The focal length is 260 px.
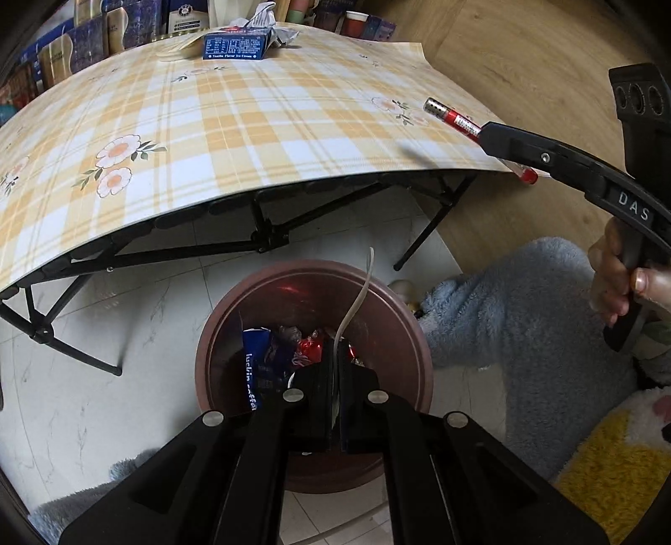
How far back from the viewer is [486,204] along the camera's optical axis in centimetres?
68.1

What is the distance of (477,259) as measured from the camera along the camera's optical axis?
779mm

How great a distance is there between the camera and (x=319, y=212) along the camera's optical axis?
0.353m

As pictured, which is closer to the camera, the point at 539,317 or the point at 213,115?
the point at 213,115

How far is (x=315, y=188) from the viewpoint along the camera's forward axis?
6.14 inches

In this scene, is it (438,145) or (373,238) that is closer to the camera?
(438,145)

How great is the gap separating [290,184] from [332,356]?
0.099 m

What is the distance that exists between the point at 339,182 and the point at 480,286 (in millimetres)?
284

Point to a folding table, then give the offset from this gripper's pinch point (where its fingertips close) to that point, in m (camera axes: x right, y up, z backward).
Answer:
(260, 126), offset (-0.054, 0.147, -0.031)

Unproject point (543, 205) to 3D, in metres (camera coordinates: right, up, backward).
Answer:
(0.570, 0.199, -0.508)

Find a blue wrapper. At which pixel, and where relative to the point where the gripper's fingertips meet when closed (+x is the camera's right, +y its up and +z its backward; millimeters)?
[256, 369], offset (-97, -80, -171)

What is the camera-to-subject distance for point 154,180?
0.385 ft

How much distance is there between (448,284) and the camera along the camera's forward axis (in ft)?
1.327

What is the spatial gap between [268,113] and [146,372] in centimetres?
59.1

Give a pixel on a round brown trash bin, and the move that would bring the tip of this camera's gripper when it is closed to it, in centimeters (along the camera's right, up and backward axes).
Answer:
(403, 310), offset (8.5, -0.5, -17.5)

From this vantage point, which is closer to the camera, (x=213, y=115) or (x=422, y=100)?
(x=213, y=115)

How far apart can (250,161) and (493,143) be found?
144 millimetres

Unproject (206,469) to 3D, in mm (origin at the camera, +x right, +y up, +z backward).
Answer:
(-30, -46, -44)

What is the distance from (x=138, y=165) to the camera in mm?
119

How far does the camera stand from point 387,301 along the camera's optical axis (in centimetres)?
31.2
